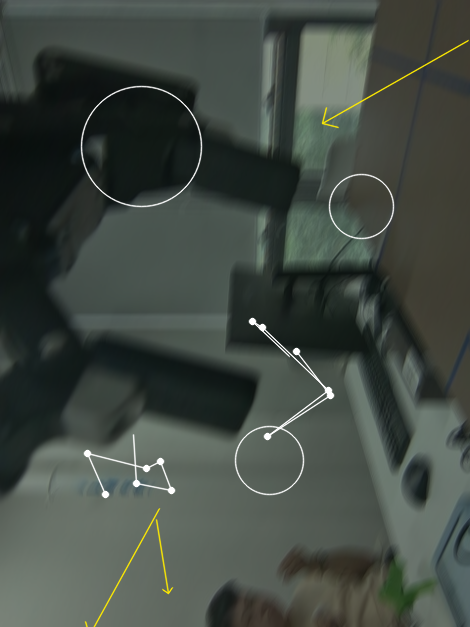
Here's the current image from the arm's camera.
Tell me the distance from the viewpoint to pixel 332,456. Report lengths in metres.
2.50 meters
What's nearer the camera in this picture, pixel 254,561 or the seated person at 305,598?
the seated person at 305,598
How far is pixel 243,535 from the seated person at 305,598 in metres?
1.00 meters
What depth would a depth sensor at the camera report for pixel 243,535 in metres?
2.51 meters
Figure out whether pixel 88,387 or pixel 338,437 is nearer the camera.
pixel 88,387
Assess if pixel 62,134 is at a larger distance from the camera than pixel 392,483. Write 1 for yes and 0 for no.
0
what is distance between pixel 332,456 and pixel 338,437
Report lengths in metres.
0.14 meters
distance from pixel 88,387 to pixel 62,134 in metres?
0.11 meters
